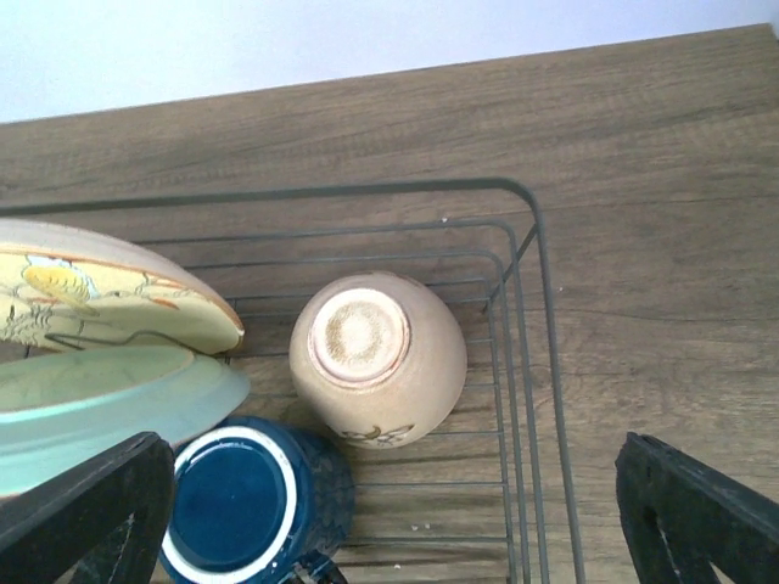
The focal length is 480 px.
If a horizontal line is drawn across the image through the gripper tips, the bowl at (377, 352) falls above it.
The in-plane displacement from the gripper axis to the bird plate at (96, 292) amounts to 17.7cm to the left and 4.8cm down.
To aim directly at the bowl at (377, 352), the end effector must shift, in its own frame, down.
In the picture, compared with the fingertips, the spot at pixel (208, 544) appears lower.
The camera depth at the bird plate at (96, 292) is 28.1cm.
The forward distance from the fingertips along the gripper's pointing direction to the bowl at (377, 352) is 15.4cm.
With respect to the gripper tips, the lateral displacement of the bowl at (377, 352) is 0.9cm to the left.
